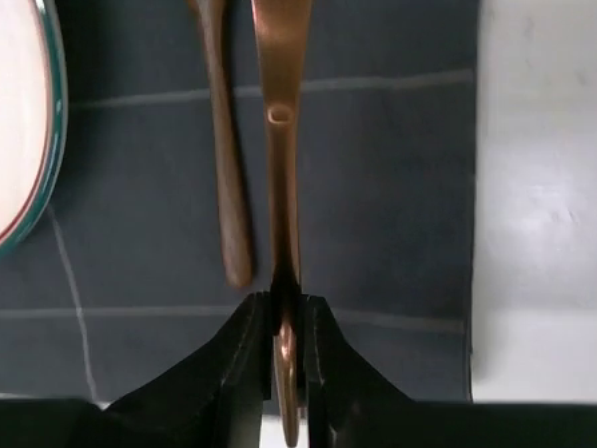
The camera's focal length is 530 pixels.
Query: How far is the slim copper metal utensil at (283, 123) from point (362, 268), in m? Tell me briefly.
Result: Close to 0.097 m.
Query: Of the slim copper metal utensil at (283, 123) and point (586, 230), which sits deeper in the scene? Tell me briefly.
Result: Point (586, 230) is further away.
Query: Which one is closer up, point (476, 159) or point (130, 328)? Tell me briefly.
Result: Point (476, 159) is nearer.
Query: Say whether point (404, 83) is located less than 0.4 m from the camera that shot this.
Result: yes
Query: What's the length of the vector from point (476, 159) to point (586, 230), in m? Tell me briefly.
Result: Close to 0.048 m.
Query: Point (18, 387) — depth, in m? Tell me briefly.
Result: Close to 0.251 m.
